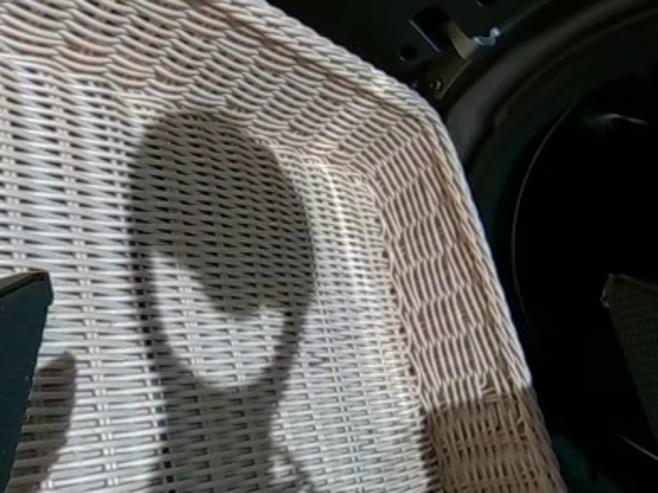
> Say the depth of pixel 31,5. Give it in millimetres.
237 millimetres or so.
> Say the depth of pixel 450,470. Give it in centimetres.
It's roughly 41.5 centimetres from the lens.
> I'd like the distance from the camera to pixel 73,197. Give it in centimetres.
About 25.5 centimetres from the camera.
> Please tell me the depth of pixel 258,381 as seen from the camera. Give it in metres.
Approximately 0.311 metres.
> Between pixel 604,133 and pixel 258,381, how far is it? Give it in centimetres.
About 28.1 centimetres.
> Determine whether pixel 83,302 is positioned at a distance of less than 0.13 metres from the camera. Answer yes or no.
no
